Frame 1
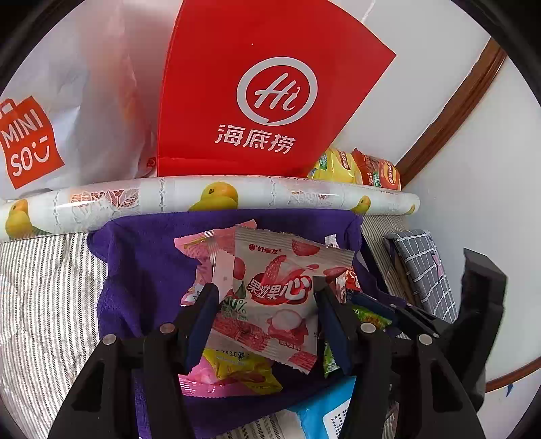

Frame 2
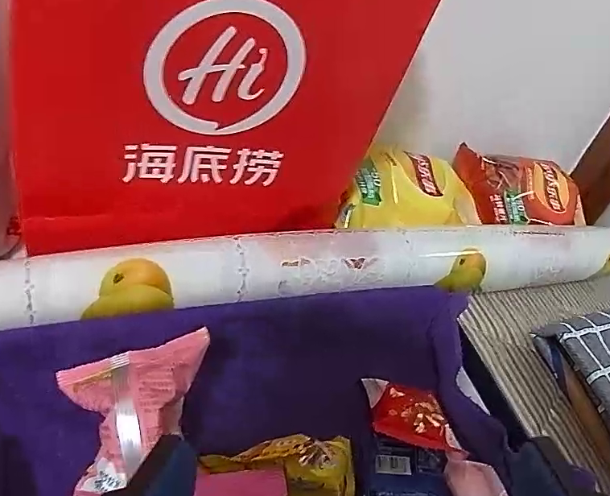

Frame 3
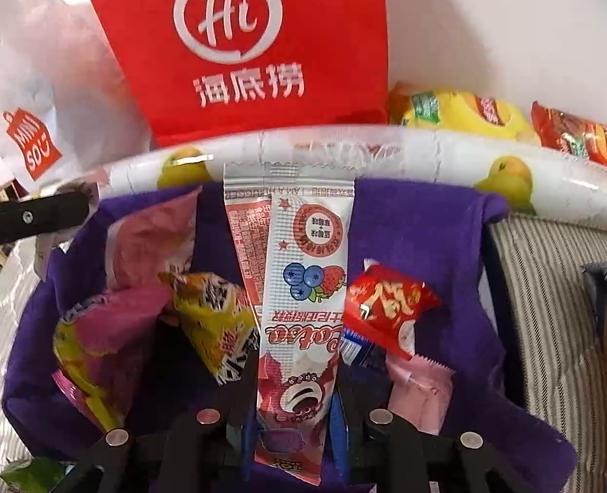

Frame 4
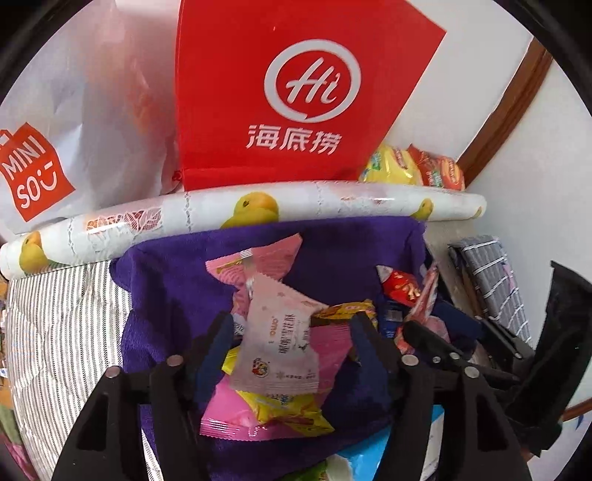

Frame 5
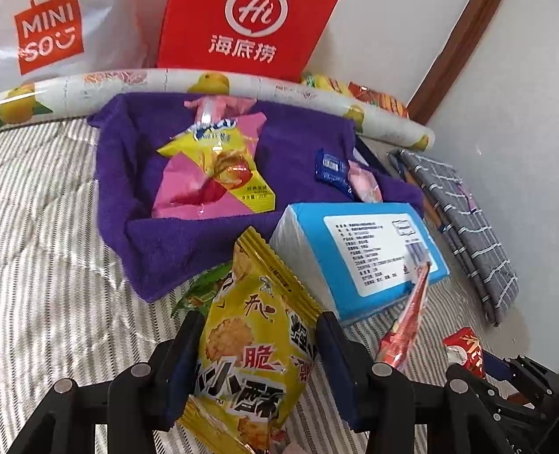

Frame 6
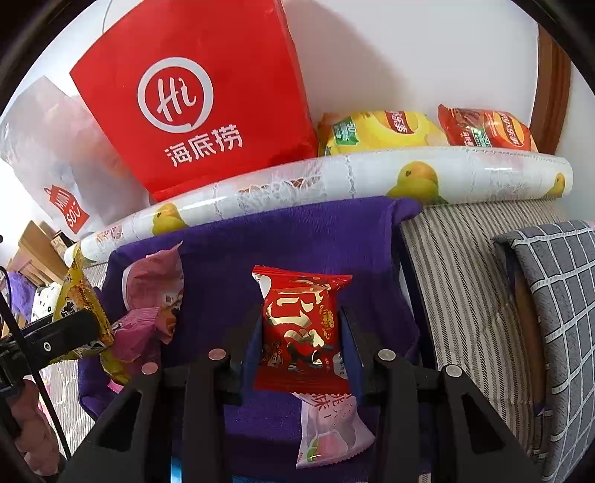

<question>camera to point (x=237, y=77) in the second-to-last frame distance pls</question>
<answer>I'd say 31.5 cm.</answer>
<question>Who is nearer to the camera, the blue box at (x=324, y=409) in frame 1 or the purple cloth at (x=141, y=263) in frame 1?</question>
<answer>The blue box.</answer>
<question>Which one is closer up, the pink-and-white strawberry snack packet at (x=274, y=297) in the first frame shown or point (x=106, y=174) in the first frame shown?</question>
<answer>The pink-and-white strawberry snack packet at (x=274, y=297) in the first frame shown is closest.</answer>
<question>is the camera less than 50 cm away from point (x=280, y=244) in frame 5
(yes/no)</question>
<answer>Yes</answer>
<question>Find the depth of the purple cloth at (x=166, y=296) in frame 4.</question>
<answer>About 17.5 cm.</answer>
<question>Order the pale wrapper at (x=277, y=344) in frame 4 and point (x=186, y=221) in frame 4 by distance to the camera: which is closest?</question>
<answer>The pale wrapper at (x=277, y=344) in frame 4.</answer>
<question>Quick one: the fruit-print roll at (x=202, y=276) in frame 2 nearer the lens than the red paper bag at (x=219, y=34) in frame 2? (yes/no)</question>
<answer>No</answer>
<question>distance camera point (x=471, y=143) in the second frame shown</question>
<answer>Depth: 54.7 cm.</answer>
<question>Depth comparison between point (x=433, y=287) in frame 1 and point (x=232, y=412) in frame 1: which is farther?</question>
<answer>That would be point (x=433, y=287) in frame 1.</answer>
